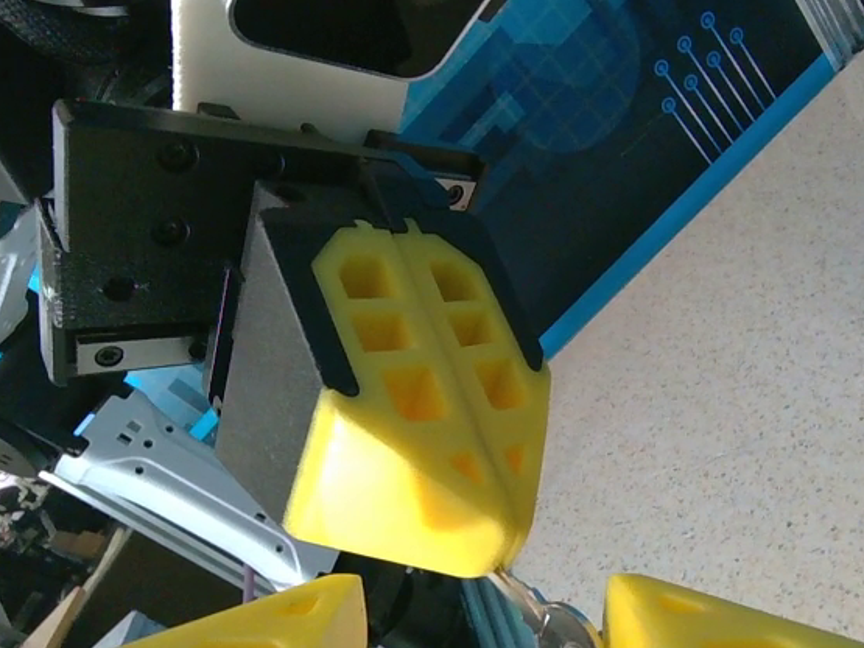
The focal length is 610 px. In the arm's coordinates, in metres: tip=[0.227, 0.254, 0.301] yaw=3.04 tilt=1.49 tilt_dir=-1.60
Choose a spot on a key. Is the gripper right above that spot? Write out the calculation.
Key: at (570, 644)
Going straight down, the gripper lands at: (541, 644)
Error right in the image ≈ 0.005 m
Error up in the image ≈ -0.002 m
Image right, in the arm's axes = (cos(yaw), sin(yaw)) = (cos(3.04), sin(3.04)) = (-0.995, 0.101)
Image up, in the arm's axes = (-sin(yaw), cos(yaw)) = (-0.101, -0.995)
Move = error right × image right + error up × image up = 0.005 × (-0.995, 0.101) + (-0.002) × (-0.101, -0.995) = (-0.005, 0.002) m
Goal = tip + move = (0.227, 0.254) + (-0.005, 0.002) = (0.222, 0.256) m
Distance to move = √((-0.005)² + 0.002²) = 0.005 m
Lined up (within 0.02 m)? 0.005 < 0.02, so yes
